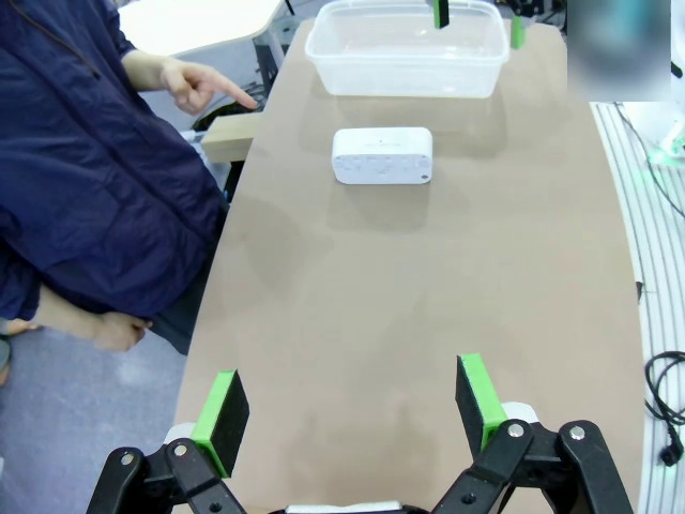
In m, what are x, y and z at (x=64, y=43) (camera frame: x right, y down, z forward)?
(-0.359, -0.281, 0.342)

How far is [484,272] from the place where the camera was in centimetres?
47.3

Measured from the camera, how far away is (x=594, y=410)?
0.37 meters

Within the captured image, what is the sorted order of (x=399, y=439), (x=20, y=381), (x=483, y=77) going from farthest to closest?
(x=20, y=381) > (x=483, y=77) > (x=399, y=439)

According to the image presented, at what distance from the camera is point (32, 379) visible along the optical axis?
1.59m

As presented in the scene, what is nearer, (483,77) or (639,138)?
(483,77)

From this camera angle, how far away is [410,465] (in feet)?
1.28

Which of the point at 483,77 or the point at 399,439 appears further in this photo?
the point at 483,77

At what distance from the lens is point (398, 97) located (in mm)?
626

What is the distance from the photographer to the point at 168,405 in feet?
4.73

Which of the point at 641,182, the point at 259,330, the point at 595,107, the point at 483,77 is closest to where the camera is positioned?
the point at 259,330

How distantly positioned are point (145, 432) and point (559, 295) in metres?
1.63

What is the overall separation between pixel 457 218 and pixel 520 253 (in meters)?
0.10

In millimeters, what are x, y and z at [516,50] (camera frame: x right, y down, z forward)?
(343, -429, 650)

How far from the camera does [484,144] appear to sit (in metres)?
0.56

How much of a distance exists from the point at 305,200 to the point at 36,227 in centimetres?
38.2

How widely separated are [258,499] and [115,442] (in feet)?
4.78

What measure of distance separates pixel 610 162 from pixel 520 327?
503mm

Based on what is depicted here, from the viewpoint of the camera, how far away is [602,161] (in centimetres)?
51.5

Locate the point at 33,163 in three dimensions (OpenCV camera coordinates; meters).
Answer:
(-0.368, -0.118, 0.341)

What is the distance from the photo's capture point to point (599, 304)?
0.43 m

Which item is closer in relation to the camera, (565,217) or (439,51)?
(565,217)

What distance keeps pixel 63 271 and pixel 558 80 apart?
0.90 m
